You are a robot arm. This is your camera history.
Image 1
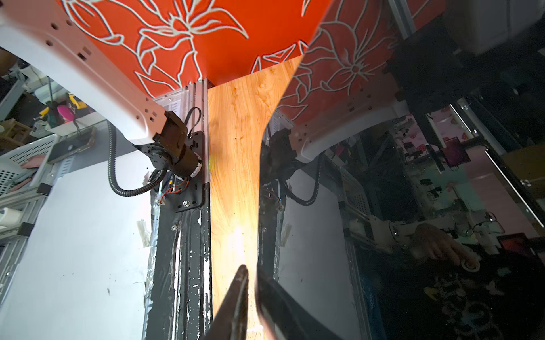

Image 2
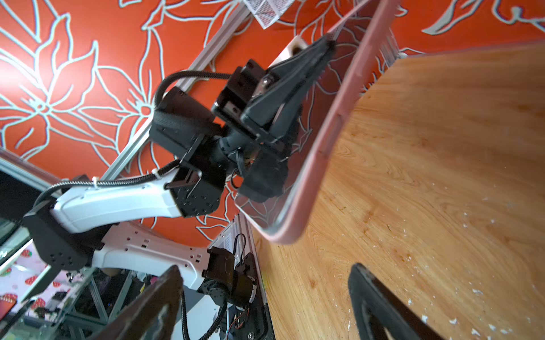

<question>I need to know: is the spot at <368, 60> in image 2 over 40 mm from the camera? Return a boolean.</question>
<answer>true</answer>
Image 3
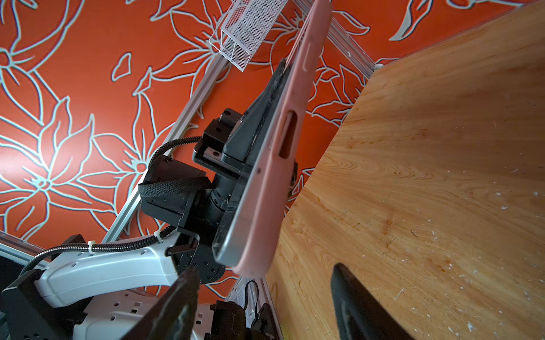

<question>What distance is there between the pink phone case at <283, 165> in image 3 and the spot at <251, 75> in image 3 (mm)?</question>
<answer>603</answer>
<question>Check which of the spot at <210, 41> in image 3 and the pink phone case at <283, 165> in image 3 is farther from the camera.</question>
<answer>spot at <210, 41> in image 3</answer>
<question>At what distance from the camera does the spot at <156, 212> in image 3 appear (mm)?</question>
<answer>229</answer>
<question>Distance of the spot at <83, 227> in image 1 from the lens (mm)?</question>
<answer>465</answer>
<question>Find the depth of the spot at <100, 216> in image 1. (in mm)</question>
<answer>467</answer>
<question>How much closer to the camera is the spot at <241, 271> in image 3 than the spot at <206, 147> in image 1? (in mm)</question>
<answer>424</answer>
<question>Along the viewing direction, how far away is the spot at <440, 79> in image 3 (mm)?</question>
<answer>393</answer>
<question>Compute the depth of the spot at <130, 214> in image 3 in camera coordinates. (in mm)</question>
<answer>560</answer>
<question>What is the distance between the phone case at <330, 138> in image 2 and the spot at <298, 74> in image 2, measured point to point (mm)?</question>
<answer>79</answer>
